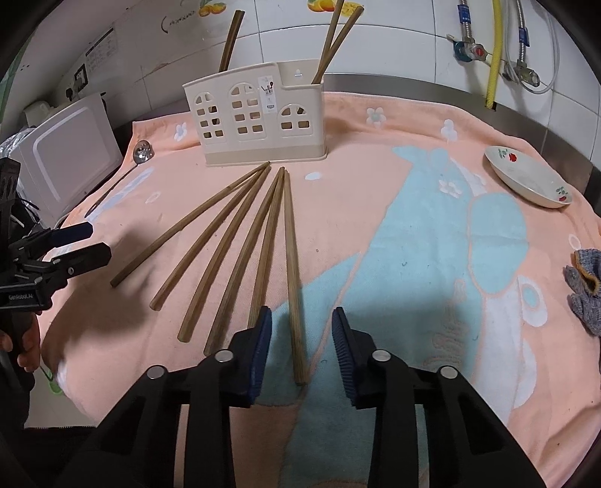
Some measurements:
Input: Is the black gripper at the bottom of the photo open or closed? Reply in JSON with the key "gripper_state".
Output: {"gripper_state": "open"}
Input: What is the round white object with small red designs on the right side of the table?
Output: It is a plate.
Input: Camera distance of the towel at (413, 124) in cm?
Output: ~33.6 cm
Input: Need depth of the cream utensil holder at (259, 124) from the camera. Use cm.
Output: ~26.7 cm
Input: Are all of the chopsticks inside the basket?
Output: No, several of them are lying on the cloth.
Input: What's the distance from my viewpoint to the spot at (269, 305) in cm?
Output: ~15.1 cm
